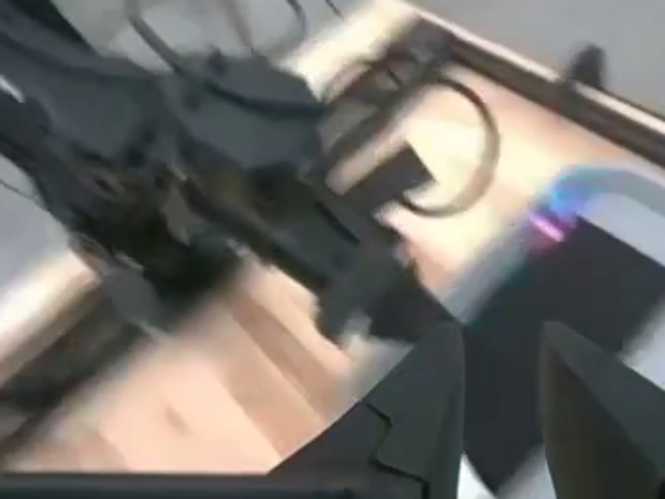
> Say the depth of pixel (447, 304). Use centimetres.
51.3 centimetres.
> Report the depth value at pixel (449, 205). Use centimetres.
59.1 centimetres.
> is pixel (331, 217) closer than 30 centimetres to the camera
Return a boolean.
False
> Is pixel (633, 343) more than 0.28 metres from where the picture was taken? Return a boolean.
True
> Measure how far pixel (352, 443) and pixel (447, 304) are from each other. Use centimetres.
45.9 centimetres.
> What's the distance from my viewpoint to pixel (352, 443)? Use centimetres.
6.4 centimetres.
